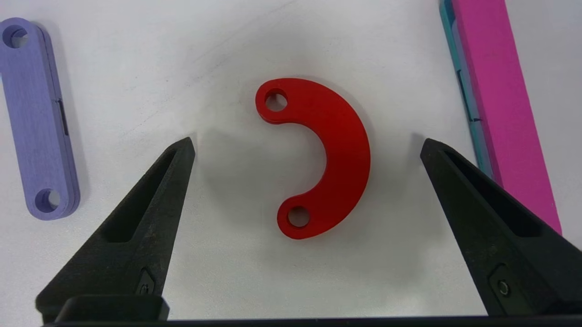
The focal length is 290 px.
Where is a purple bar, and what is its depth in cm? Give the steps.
Position in the image: (38, 120)
Edge pixels: (17, 17), (57, 219)
Apparent size = sqrt((57 - 17)**2 + (219 - 17)**2) = 206 px
Real size ~ 8.9 cm
Depth = focal length * real size / apparent size = 290 * 8.9 / 206 = 12.5 cm
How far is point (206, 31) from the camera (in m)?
0.135
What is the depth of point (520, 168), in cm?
12.0
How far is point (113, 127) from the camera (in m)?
0.132
